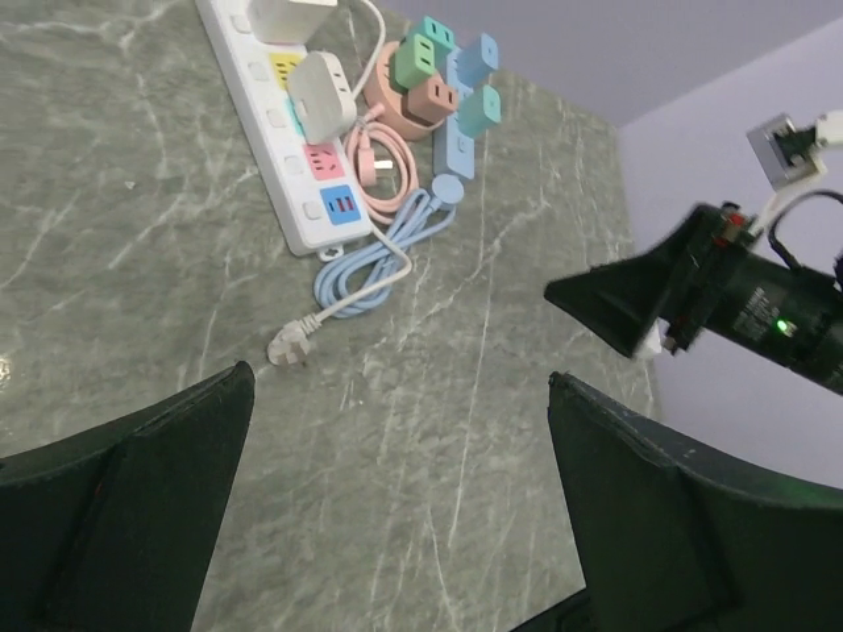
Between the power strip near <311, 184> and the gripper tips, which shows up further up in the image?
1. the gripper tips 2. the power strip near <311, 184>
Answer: 2. the power strip near <311, 184>
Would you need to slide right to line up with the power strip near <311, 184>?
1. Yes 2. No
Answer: 2. No
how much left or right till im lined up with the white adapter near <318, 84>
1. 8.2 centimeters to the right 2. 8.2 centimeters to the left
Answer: 2. 8.2 centimeters to the left
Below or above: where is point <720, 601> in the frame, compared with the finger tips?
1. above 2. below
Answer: 2. below
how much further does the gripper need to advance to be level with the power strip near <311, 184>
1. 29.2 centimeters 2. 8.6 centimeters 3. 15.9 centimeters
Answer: 1. 29.2 centimeters
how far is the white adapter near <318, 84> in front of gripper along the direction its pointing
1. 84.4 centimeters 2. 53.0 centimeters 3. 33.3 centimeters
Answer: 3. 33.3 centimeters
